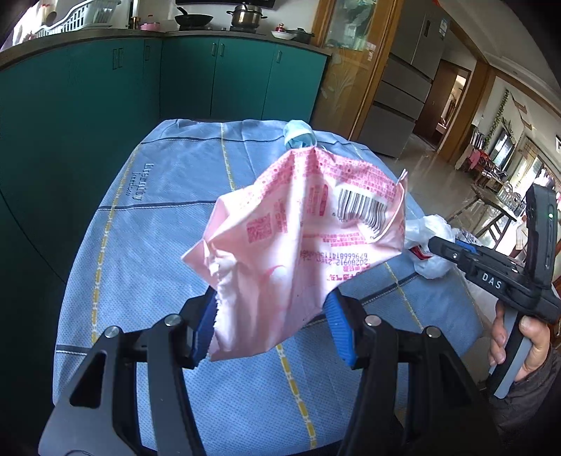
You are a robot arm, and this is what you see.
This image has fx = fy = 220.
Let me know the depth of the spot at pixel column 194, row 375.
Options: 18.2 cm | 12.3 cm
=> 12.3 cm
how far is the pink wrapper at column 302, row 239 from the spot at pixel column 357, row 90 in real life
Options: 69.7 cm | 34.9 cm | 139.1 cm
=> 139.1 cm
How far is the pink wrapper at column 302, row 239 from where the picture was taken?
Options: 10.5 cm | 5.3 cm | 1.4 cm | 2.7 cm
=> 10.5 cm
